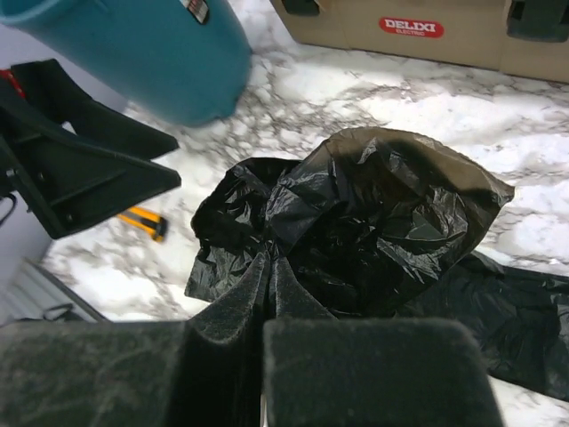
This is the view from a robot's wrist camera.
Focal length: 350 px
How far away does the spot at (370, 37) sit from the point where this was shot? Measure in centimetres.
45.9
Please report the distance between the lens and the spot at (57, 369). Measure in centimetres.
3.1
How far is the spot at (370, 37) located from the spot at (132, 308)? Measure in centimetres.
52.0
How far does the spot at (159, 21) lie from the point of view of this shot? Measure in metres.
0.390
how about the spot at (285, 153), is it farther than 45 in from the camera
No
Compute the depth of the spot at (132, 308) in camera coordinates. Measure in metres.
0.533
